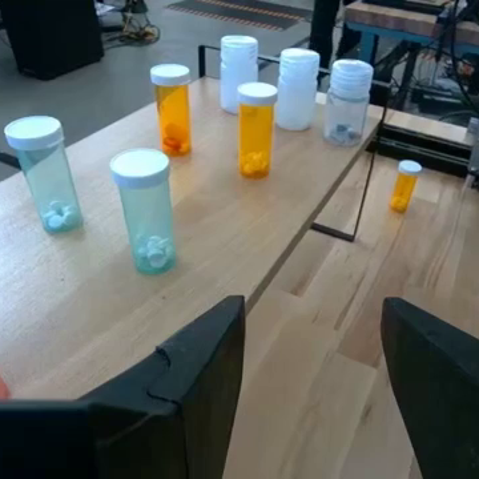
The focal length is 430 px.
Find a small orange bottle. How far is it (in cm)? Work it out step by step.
Pixel: (407, 166)
Endpoints: (399, 212), (411, 162)
Apparent size = √((411 - 399)² + (212 - 162)²) = 51 px
Physical size ≈ 6.5 cm
Depth = focal length · physical size / apparent size = 430 · 6.5 / 51 = 54.8 cm
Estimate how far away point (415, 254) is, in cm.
48.6
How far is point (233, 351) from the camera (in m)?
0.09
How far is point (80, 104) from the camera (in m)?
2.70
